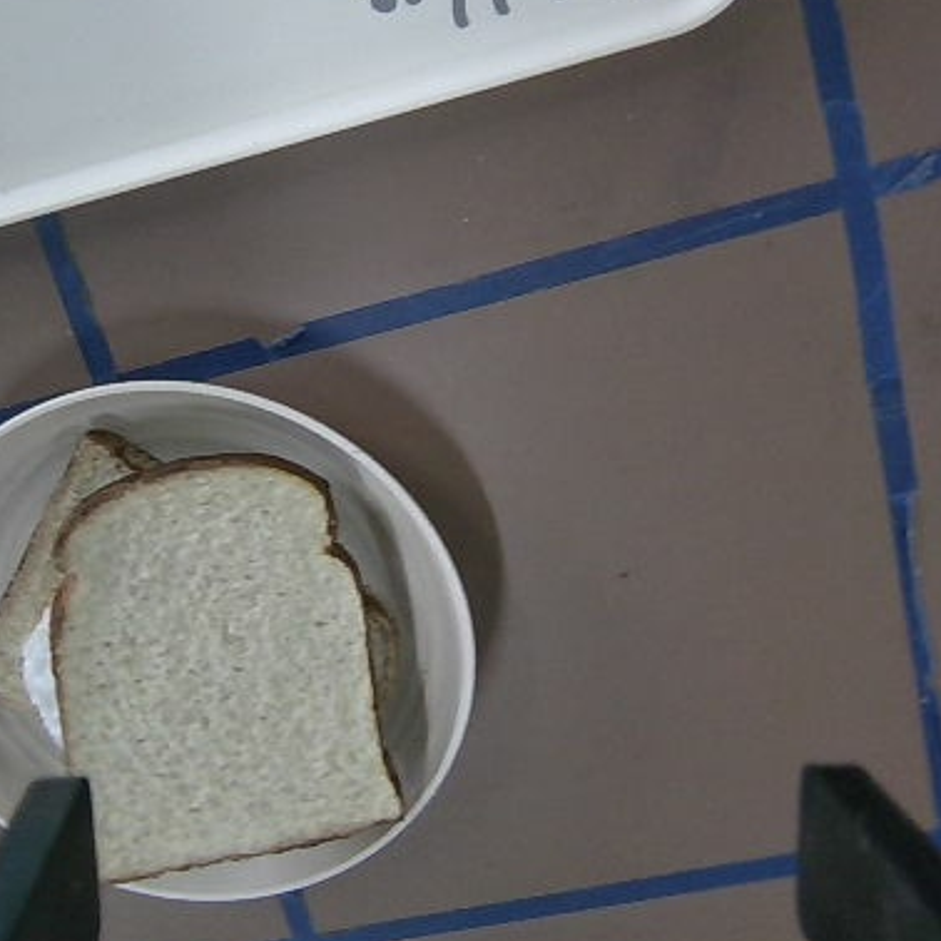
Question: Is the closest approach of the TCP's axis to the plate at 436,606 within 0.7 in?
Answer: No

Question: distance from fingertips to the bread at 212,705 (inches)?
Answer: 8.9

Question: Along the tool's pointing axis, how far past the tip is the plate at 436,606 (inches)?
Answer: 8.8

